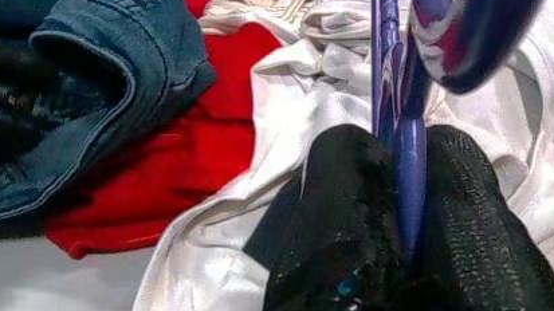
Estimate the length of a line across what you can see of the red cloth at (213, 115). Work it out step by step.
Actual size ≈ 15.6 cm
Edge pixels: (94, 251), (278, 42)
Size in pixels = √((278 - 94)² + (251 - 42)²) = 278 px
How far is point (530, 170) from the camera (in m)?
0.270
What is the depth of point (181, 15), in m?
0.286
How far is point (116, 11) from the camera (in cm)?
25.7
